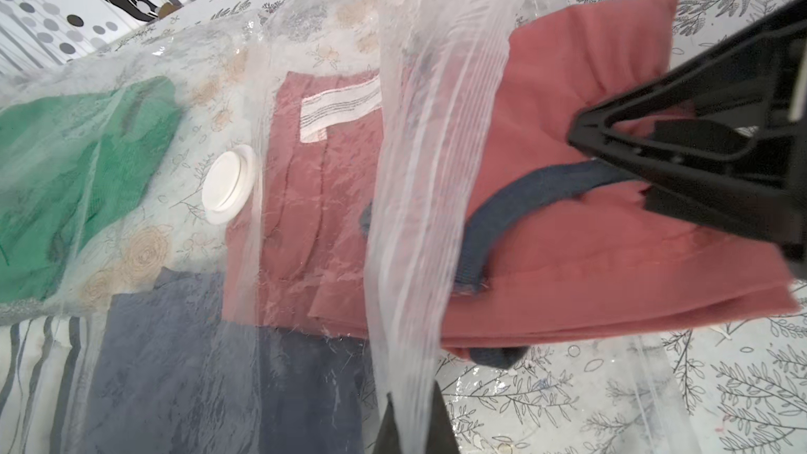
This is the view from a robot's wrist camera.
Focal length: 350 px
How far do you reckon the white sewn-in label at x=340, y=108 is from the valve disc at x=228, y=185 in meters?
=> ~0.090 m
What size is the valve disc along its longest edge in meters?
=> ~0.056 m
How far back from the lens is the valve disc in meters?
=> ~0.235 m
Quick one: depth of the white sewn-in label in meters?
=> ~0.253 m
